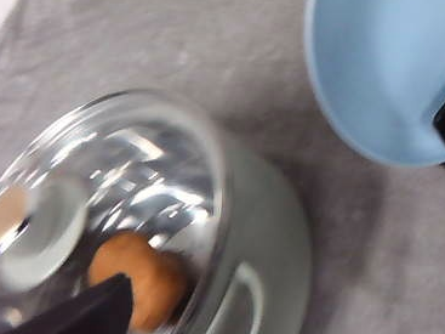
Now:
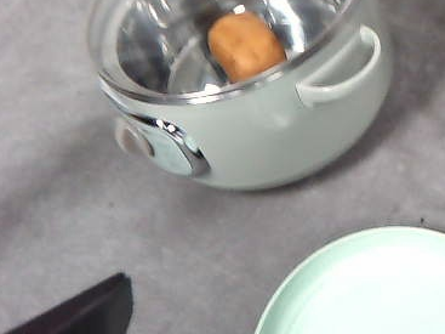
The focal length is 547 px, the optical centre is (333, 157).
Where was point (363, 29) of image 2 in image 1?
[241, 268]
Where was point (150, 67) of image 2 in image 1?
hidden
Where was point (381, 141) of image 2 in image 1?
out of view
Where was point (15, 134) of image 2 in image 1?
out of view
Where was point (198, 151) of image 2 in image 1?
out of view
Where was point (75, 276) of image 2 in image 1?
out of view
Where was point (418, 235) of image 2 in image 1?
out of view
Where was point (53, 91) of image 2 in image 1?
out of view
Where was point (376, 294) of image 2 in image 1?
out of view
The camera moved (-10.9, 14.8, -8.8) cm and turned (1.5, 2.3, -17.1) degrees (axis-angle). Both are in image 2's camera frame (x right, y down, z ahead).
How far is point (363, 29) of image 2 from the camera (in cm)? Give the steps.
Same point in image 1: (241, 268)
Lens distortion: small
With the camera's turn undone = (241, 268) rotated by (-1.5, -2.3, 17.1) degrees = (187, 248)
Disparity in y = 248 - 29 = 219 px
Pixels from centre = 248 - 157 = 91 px
Depth = (focal length × move down - pixels from centre × move ahead) / disparity = (547 × 14.8 - 91 × (-8.8)) / 219 = (8095.6 - (-800.8)) / 219 = 8896.4 / 219 = 40.6 cm
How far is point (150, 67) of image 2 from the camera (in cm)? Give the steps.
Same point in image 1: hidden, so can't triangulate
Estimated depth ≈ 49.7 cm
